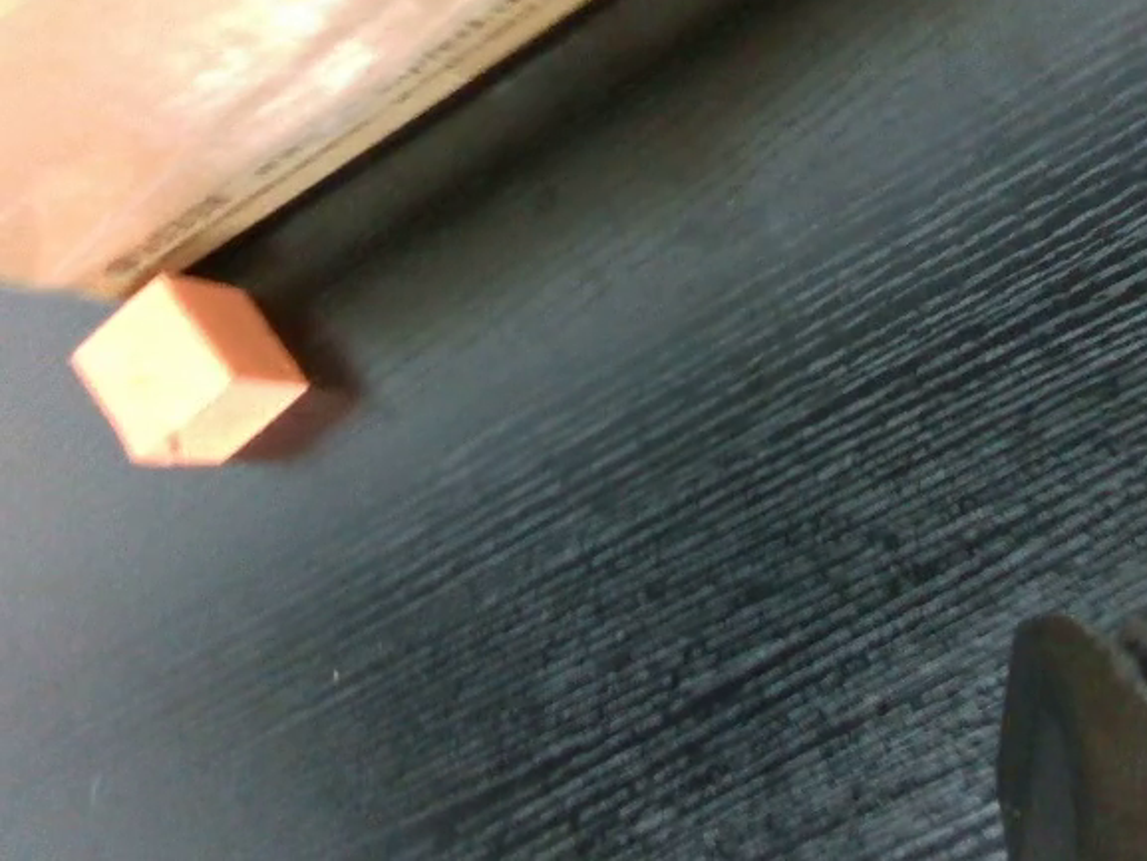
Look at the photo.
Input: distance from camera to the orange-looking cube near x=189, y=370, in millimetres?
Output: 307
Input: With the gripper opened to 70 mm, will the orange-looking cube near x=189, y=370 fit between the fingers? True or false?
Output: true
